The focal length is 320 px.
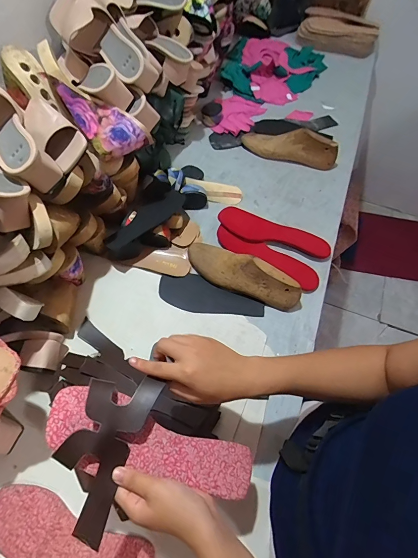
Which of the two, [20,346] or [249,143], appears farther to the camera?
[249,143]

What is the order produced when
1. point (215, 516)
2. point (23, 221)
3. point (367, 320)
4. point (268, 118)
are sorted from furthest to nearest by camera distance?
point (367, 320) → point (268, 118) → point (23, 221) → point (215, 516)

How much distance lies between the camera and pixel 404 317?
4.883 ft

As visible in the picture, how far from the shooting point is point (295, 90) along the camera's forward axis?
1030mm

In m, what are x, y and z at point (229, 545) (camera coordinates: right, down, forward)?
(0.020, 0.262, 0.315)

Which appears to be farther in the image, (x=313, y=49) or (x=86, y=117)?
(x=313, y=49)

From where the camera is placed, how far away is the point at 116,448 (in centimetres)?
35.3

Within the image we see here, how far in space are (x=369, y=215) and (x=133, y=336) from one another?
1.692 metres

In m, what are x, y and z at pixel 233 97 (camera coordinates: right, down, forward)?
(0.073, -0.549, 0.970)

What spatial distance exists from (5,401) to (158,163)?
54.4cm

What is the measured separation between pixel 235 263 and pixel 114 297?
0.802ft

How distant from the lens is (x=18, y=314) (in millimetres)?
454

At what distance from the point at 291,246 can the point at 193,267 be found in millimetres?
217

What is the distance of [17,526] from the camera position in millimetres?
446

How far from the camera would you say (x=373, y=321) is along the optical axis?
57.63 inches

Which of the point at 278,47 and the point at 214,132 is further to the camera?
the point at 278,47

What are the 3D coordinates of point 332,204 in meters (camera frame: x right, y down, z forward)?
(0.298, -0.180, 0.774)

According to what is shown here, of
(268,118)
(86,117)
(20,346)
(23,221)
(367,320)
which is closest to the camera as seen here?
(23,221)

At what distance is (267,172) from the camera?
0.822 metres

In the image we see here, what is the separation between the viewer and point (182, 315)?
612 millimetres

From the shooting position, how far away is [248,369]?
1.234 feet

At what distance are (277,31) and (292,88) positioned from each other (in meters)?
0.336

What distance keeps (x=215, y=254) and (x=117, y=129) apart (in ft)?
0.944
